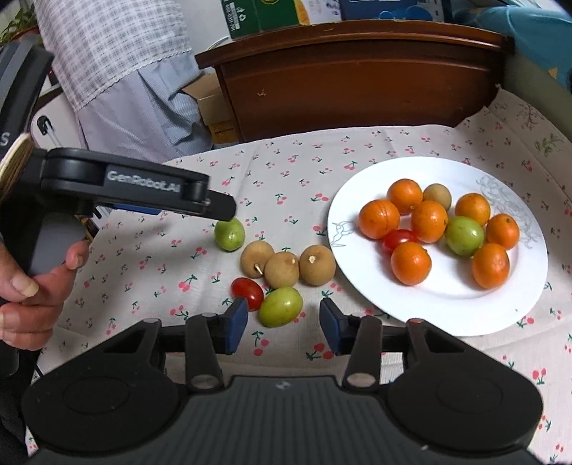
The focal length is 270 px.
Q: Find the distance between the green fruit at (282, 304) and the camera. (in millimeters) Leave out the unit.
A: 169
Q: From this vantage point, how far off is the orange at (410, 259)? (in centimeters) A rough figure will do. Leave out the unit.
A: 16
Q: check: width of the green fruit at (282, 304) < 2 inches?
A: Yes
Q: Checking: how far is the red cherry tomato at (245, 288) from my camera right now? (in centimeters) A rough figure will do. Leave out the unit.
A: 19
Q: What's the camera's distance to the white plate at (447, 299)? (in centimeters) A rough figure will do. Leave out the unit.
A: 15
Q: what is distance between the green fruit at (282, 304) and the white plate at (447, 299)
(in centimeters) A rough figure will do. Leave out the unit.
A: 11
